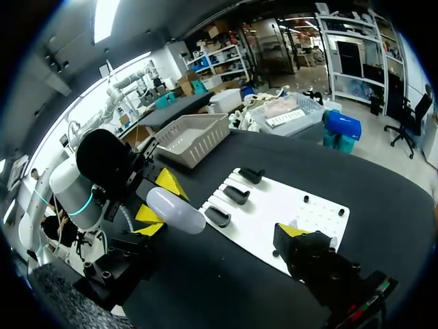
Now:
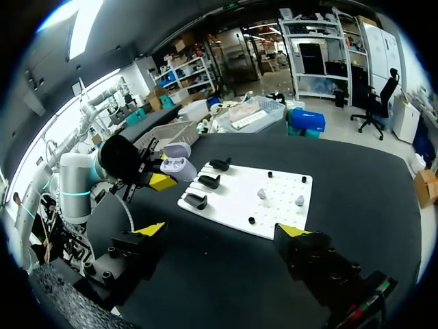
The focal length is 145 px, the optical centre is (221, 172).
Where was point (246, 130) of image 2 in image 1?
[281, 130]
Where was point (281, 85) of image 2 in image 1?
[316, 81]
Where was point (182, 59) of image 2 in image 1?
[216, 46]
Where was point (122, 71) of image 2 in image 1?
[153, 54]
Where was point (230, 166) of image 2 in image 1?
[262, 179]
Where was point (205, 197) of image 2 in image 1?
[229, 215]
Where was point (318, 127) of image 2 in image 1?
[354, 135]
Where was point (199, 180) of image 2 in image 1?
[225, 191]
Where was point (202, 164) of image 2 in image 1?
[230, 168]
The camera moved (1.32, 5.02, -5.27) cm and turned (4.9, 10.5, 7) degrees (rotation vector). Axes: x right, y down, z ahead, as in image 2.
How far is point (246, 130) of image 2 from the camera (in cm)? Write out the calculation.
Same point in image 1: (281, 130)
Lens distortion: too large to triangulate
Depth by eye ≈ 68.8 cm
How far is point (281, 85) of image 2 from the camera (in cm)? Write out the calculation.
Same point in image 1: (316, 81)
Lens distortion: too large to triangulate
Depth by eye ≈ 339.0 cm
